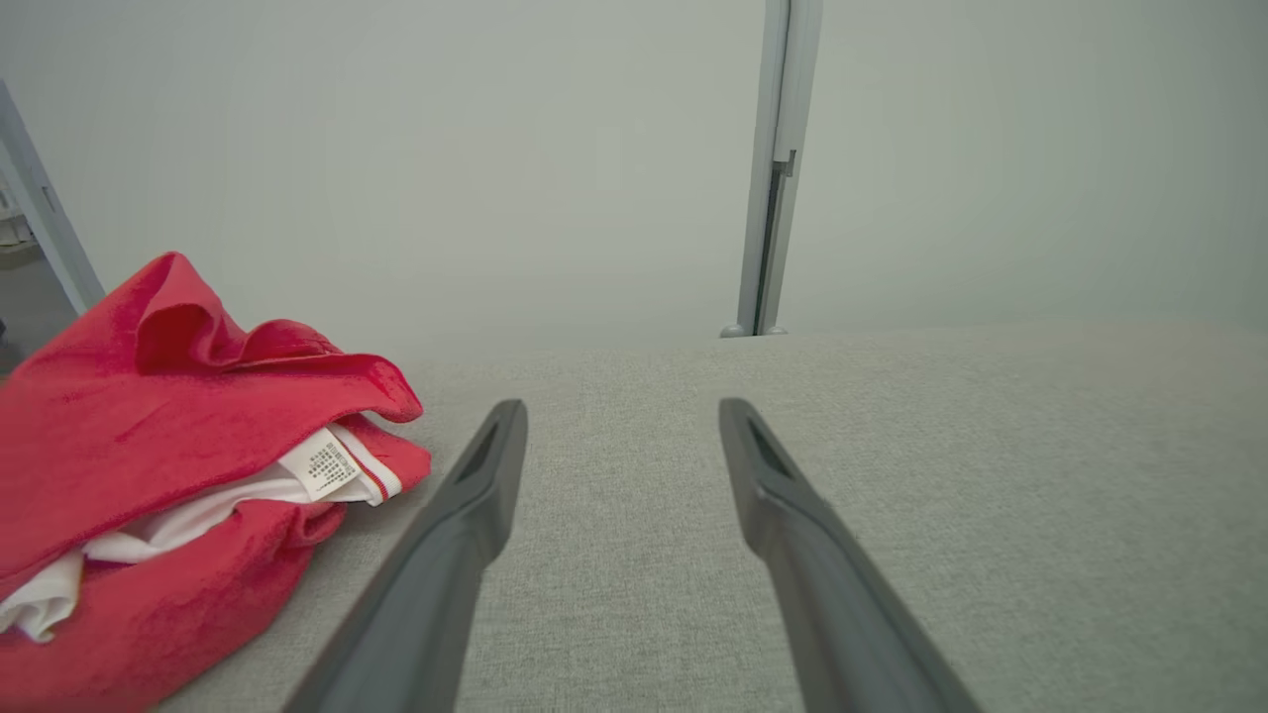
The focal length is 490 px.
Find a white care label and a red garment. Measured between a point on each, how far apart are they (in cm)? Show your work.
White care label: at (319, 461), depth ≈ 23.4 cm
Red garment: at (160, 402), depth ≈ 21.5 cm
Offset in the image plane ≈ 7.0 cm
Depth offset = 23.4 - 21.5 = 1.9 cm
Total distance = sqrt(offset in the image plane^2 + depth offset^2) = sqrt(7.0^2 + 1.9^2) = 7.3 cm
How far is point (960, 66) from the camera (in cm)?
61.2
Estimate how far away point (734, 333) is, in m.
0.803
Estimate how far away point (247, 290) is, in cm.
71.6
